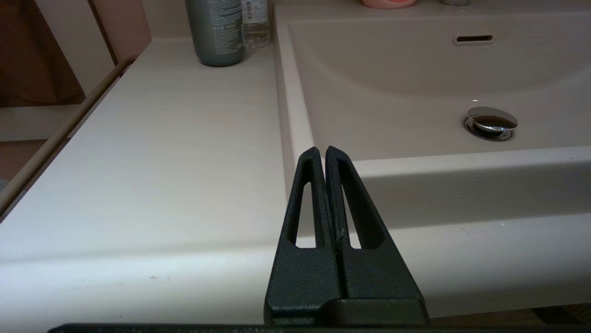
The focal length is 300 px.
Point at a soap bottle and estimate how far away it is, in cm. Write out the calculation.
Position in the image: (214, 15)
Edges: (191, 34), (241, 30)
Size in pixels = √((241 − 191)² + (34 − 30)²) = 50 px
True size ≈ 6.8 cm
Distance from the camera = focal length × true size / size in pixels = 300 × 6.8 / 50 = 40.8 cm
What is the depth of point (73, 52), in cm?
52.9
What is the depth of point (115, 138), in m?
0.306
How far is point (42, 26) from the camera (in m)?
0.484
